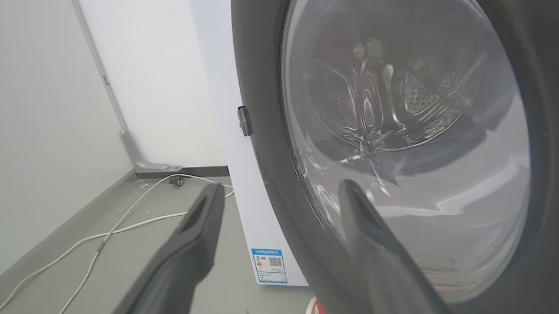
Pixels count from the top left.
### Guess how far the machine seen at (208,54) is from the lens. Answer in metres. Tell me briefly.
From the viewpoint of this photo, the machine seen at (208,54) is 0.45 m away.

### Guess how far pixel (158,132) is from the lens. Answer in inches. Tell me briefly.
The range from the camera to pixel (158,132) is 48 in.

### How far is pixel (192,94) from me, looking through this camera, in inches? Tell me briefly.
From the viewpoint of this photo, pixel (192,94) is 44 in away.

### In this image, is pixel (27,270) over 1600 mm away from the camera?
no

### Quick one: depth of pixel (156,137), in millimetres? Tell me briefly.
Pixel (156,137) has a depth from the camera of 1239 mm.

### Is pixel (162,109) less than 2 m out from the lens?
yes

